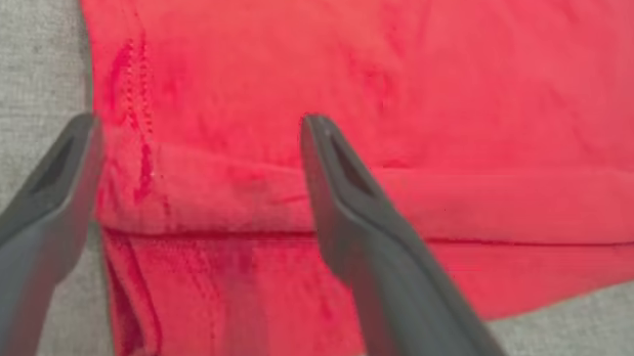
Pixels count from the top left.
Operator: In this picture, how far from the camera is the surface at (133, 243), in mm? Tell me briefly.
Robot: It's roughly 124 mm from the lens.
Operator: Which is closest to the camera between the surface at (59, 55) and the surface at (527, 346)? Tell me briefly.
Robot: The surface at (59, 55) is nearer.
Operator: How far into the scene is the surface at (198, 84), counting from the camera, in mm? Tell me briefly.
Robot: I'd say 145 mm.
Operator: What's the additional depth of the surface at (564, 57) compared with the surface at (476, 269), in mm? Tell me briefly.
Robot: About 75 mm further away.
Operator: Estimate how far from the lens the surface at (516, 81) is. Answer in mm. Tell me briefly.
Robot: Estimated at 226 mm.
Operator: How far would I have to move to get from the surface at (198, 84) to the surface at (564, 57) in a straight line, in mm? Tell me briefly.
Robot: Around 187 mm.
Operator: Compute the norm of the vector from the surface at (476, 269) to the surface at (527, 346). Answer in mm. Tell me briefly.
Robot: roughly 28 mm
